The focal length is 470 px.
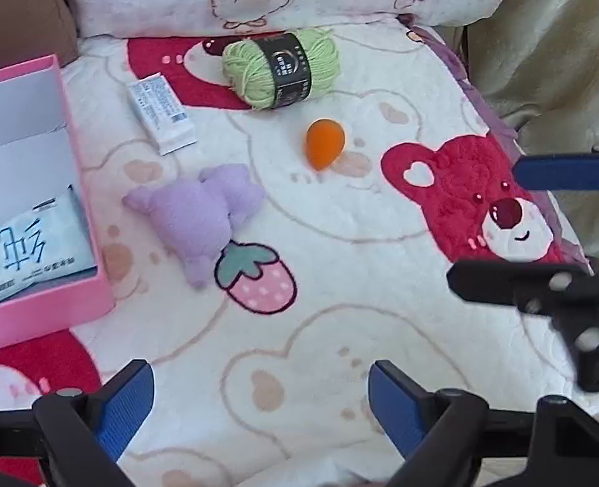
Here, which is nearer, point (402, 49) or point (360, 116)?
point (360, 116)

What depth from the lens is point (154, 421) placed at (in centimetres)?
35.0

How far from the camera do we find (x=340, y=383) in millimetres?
397

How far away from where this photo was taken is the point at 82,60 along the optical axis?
46.5cm

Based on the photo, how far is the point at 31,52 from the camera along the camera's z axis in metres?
0.40

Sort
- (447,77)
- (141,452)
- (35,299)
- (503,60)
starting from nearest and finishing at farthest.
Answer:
1. (35,299)
2. (141,452)
3. (447,77)
4. (503,60)

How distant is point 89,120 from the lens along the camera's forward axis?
439 millimetres

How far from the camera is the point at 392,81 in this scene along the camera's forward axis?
0.56 meters

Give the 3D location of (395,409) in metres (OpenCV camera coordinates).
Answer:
(0.027, 0.045, 0.122)

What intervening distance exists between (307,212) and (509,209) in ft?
0.80

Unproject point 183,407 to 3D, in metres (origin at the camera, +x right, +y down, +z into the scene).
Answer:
(-0.093, 0.133, 0.361)

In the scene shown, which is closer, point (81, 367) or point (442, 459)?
point (442, 459)

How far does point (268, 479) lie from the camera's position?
0.34m

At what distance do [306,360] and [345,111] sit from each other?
0.915ft

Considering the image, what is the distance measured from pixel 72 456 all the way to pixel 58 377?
1.080 ft

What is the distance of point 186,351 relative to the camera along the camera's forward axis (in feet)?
1.25

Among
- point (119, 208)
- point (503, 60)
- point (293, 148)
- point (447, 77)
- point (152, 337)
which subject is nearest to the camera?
point (152, 337)

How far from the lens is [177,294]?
1.315 ft

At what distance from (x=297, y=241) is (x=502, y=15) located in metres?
0.66

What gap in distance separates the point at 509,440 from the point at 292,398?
31.2 cm

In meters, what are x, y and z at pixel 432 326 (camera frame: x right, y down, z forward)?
(0.128, 0.078, 0.439)

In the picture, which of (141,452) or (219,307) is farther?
(219,307)

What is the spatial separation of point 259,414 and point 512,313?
0.28m
